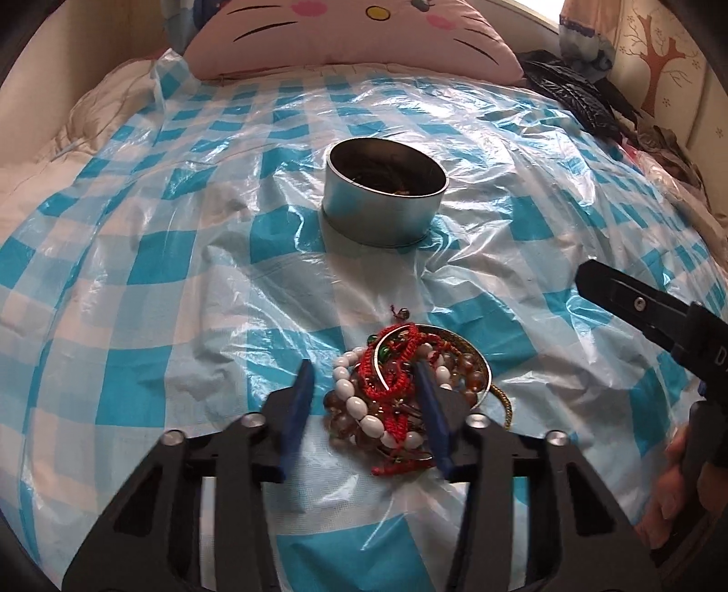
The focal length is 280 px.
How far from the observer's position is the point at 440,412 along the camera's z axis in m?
0.08

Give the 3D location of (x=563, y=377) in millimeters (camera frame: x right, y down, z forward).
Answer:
(120, 48, 130)

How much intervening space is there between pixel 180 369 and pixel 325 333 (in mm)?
89

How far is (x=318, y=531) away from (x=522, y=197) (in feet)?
1.05

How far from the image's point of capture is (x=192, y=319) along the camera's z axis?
0.512 feet

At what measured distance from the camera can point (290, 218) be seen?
211 millimetres

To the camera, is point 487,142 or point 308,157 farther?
point 487,142

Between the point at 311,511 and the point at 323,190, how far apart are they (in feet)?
0.78

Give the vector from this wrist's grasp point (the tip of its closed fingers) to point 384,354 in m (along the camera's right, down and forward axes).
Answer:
(0.011, -0.007, 0.003)

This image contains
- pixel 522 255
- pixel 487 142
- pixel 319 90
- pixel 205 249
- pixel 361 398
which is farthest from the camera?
pixel 319 90

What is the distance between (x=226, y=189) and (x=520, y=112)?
2.191ft

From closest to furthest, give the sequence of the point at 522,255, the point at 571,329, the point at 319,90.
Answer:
the point at 571,329, the point at 522,255, the point at 319,90

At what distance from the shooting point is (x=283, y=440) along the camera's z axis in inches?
2.78

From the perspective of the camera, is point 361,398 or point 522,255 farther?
point 522,255

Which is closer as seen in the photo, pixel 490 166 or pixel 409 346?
pixel 409 346

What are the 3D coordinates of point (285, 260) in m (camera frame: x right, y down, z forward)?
(-0.052, -0.025, 0.185)

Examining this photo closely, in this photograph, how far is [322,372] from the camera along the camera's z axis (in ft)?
0.47

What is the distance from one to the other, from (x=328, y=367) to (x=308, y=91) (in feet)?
2.05

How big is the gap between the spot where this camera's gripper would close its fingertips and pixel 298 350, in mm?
39

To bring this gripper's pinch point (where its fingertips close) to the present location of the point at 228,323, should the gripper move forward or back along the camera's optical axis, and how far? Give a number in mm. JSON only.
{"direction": "forward", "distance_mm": 20}

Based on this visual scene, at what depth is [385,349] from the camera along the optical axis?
13.7cm

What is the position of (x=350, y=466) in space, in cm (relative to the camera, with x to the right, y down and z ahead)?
(-0.5, 6.9, 10.0)

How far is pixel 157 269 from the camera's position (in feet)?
0.58

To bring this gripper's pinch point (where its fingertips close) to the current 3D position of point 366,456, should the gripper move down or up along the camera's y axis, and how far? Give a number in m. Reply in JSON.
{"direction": "down", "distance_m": 0.034}

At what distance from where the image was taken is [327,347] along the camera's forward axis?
0.508 feet

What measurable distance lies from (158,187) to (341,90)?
0.48 metres

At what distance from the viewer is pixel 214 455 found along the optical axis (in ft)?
0.21
